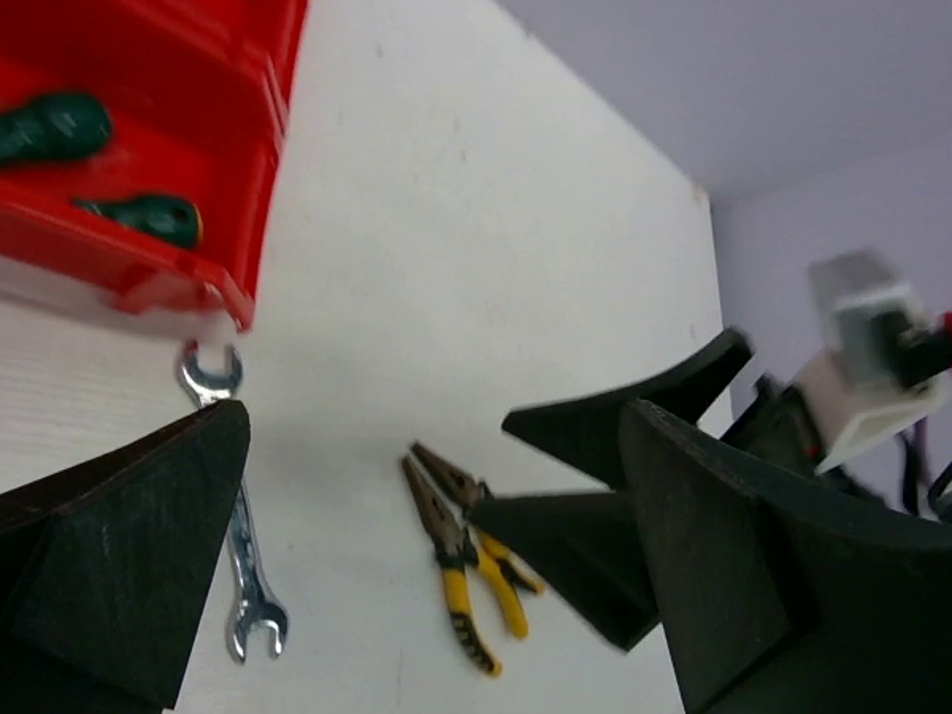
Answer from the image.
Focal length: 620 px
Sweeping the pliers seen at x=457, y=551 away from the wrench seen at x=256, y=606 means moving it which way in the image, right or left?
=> right
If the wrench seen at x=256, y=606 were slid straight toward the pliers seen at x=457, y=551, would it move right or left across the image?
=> right
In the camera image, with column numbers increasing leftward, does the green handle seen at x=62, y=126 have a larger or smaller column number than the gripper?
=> larger
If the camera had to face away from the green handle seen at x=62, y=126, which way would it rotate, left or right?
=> right
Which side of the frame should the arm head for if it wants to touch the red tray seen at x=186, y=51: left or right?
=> left
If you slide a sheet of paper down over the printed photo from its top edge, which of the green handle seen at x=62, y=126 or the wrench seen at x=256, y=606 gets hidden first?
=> the green handle
